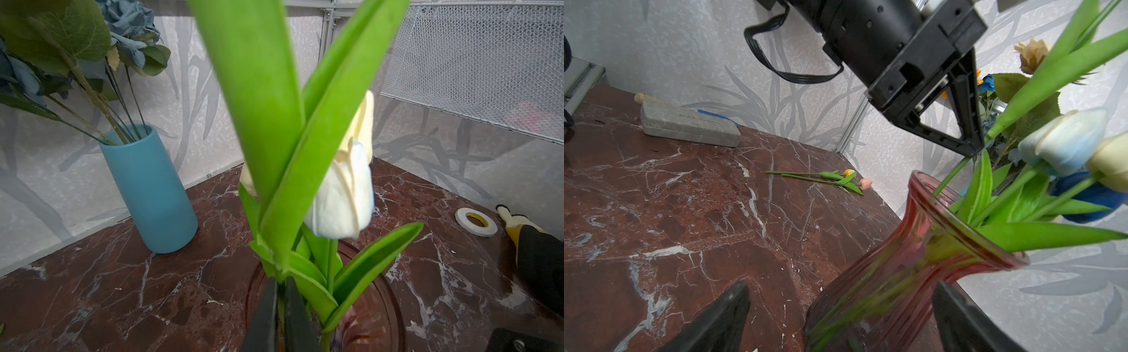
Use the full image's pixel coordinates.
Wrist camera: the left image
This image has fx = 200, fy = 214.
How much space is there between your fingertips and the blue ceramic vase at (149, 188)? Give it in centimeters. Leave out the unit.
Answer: 29.1
